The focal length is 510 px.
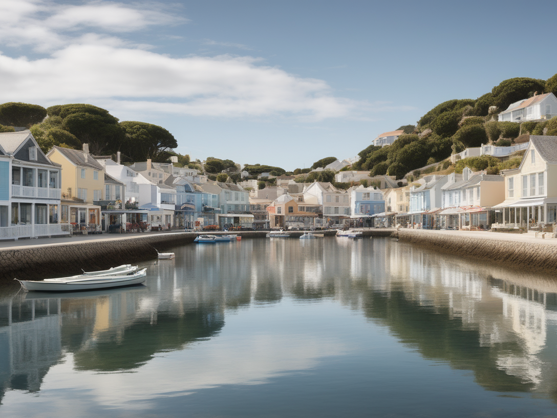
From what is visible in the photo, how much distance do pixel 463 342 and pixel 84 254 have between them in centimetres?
2416

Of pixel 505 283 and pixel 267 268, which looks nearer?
pixel 505 283

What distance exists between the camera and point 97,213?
53349 mm

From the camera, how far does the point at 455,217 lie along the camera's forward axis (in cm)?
6845

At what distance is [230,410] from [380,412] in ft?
9.24

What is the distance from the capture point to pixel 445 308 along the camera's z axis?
20003 mm

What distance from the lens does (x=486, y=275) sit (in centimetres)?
2966

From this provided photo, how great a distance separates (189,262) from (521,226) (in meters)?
29.1

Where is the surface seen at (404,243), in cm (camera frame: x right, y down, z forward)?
(1562, 422, 6359)

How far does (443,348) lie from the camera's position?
14.1m

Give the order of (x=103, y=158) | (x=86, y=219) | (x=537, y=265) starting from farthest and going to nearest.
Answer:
(x=103, y=158) > (x=86, y=219) > (x=537, y=265)

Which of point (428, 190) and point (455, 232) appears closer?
point (455, 232)

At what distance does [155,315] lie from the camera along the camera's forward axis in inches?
740

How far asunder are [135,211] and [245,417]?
4802cm

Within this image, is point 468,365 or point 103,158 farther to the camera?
point 103,158

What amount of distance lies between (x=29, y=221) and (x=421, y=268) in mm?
29475

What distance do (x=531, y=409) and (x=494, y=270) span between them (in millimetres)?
23989

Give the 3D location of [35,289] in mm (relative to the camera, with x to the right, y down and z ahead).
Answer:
(-10774, 3547, 22755)

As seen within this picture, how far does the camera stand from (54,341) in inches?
594

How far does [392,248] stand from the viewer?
5488 centimetres

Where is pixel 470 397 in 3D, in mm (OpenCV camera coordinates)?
(3856, 3786, 10328)

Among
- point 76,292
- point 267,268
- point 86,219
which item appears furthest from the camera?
point 86,219

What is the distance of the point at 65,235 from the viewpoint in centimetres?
4181
